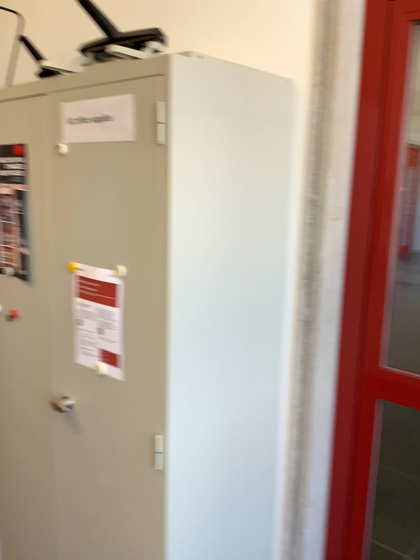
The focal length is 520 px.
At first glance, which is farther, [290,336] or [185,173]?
[290,336]

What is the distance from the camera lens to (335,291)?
1.59m

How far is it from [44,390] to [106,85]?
931mm

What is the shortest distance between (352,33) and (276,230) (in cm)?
58

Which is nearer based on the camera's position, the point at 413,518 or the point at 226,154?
the point at 226,154

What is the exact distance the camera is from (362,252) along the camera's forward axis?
4.96 ft

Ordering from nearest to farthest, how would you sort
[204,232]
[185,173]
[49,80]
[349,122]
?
1. [185,173]
2. [204,232]
3. [49,80]
4. [349,122]

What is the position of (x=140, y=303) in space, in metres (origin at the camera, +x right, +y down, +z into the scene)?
(-0.17, 0.06, 1.27)

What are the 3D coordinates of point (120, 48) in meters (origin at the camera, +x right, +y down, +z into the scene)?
(-0.23, -0.60, 1.34)

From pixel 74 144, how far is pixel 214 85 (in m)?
0.40

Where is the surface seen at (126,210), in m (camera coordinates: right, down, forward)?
(-0.20, -0.17, 1.26)

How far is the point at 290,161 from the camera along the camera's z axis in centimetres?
153

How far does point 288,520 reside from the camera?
1748mm

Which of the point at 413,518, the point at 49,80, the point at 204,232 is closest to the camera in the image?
the point at 204,232

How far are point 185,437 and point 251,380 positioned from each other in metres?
0.30

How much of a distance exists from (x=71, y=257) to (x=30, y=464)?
2.54ft

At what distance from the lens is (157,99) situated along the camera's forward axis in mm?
1148

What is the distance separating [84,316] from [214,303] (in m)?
0.36

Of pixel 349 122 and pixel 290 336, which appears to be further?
pixel 290 336

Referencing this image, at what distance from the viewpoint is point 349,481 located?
5.41 ft

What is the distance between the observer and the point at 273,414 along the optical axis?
1718mm

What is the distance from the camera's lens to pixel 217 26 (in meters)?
1.65

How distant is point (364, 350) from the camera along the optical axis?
1.55m
